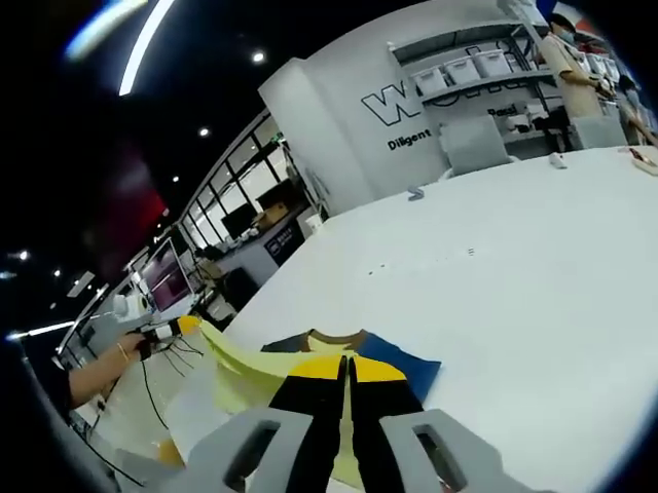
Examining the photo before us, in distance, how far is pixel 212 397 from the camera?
1.145 feet

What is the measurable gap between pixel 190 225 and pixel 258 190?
341.7cm

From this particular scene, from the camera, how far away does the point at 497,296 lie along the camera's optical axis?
26.2 cm

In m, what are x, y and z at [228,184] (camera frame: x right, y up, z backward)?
(-2.499, 1.627, -4.187)

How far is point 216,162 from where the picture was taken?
4024 millimetres

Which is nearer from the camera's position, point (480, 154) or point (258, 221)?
point (480, 154)

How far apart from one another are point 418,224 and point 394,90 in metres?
2.25

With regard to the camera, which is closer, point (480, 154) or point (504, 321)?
point (504, 321)

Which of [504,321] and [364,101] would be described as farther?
[364,101]

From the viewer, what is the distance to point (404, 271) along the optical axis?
444 millimetres

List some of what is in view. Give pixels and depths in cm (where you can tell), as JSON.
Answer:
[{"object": "white table", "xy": [535, 267]}, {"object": "dark strip", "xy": [283, 346], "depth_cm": 40.7}, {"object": "yellow-green cloth", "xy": [243, 370]}]

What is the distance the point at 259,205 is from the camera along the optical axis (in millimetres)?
4052

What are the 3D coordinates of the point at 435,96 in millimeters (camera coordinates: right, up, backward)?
(802, 1373, -1339)

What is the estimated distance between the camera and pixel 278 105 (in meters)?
2.23

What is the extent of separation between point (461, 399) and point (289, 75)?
121.92 inches

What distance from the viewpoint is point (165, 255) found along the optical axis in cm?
63.1

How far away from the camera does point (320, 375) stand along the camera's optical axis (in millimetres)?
83

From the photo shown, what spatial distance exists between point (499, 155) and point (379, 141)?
1.52m
